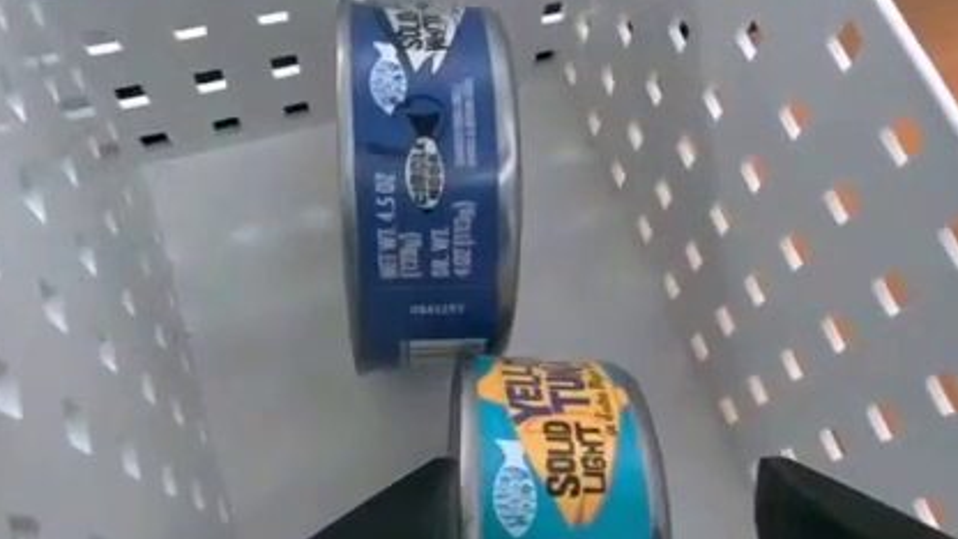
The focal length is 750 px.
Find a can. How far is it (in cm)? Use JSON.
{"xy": [424, 70], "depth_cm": 14.2}
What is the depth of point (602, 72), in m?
0.218
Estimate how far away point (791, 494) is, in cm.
9.4
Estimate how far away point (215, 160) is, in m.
0.220
